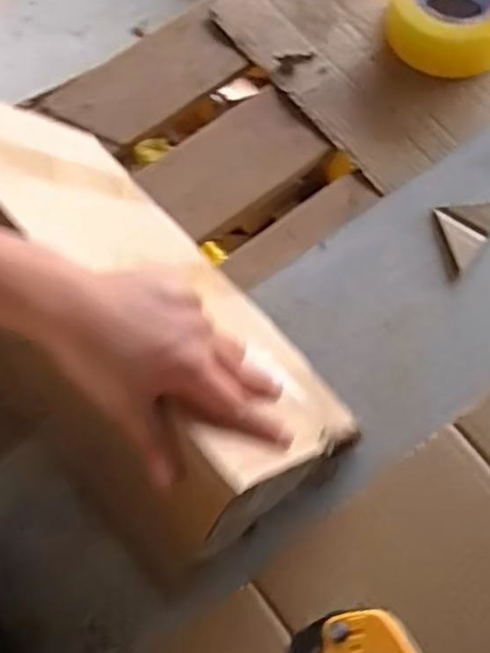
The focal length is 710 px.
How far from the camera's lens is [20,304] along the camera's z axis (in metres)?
0.35

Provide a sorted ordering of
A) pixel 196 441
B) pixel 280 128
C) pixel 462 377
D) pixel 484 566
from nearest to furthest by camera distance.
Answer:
1. pixel 196 441
2. pixel 484 566
3. pixel 462 377
4. pixel 280 128

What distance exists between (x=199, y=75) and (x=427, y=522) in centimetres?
46.7

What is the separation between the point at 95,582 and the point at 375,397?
0.26 meters

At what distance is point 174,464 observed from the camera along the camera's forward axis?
0.39 metres

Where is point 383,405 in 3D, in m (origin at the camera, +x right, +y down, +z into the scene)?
(0.110, 0.063, 0.552)

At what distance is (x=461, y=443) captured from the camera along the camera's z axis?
1.731ft

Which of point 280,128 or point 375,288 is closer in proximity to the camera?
point 375,288

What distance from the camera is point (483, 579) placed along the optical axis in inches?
19.44

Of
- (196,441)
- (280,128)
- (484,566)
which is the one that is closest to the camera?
(196,441)

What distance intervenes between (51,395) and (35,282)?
0.867ft

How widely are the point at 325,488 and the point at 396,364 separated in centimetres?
11.8

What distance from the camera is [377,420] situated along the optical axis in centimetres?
54.6

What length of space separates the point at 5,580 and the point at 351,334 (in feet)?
1.07

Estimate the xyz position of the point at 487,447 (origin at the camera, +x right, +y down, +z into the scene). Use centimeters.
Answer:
(18.7, 9.3, 52.4)

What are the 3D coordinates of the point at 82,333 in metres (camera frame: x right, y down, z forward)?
(-0.080, 0.004, 0.358)

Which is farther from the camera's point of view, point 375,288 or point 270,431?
point 375,288

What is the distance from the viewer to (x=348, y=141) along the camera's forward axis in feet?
2.15

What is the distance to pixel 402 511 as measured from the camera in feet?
1.69

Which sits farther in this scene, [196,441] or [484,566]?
[484,566]

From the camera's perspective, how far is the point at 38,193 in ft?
1.73

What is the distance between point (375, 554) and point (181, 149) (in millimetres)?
402

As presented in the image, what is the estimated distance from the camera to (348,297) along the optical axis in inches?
23.28
